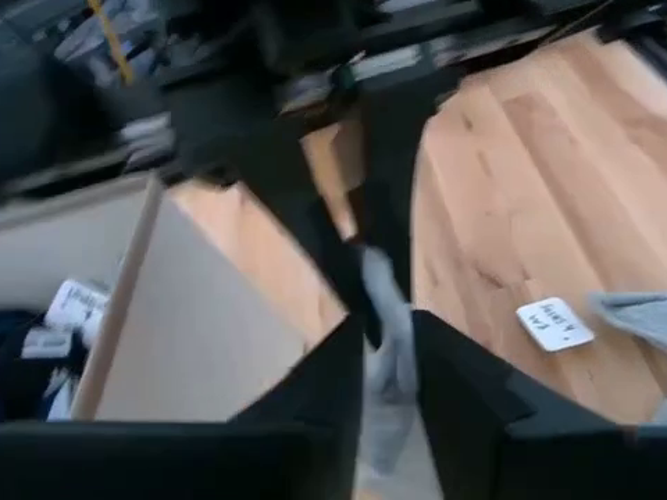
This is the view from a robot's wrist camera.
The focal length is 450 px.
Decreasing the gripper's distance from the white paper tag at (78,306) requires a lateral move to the left.
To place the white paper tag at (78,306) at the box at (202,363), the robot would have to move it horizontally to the right in the image.
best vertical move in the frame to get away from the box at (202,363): up
